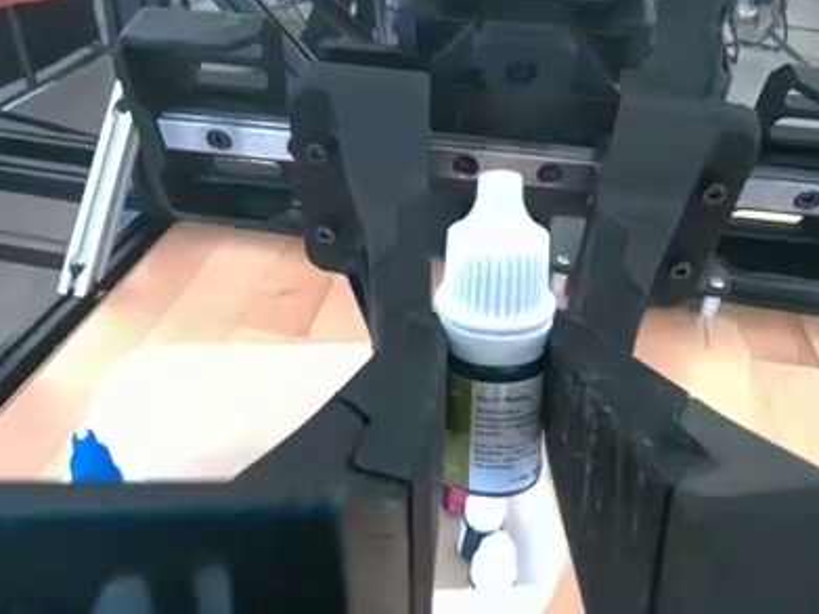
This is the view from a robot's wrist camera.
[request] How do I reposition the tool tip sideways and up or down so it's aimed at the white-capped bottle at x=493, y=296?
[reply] 0.1 inches to the left / 0.6 inches up
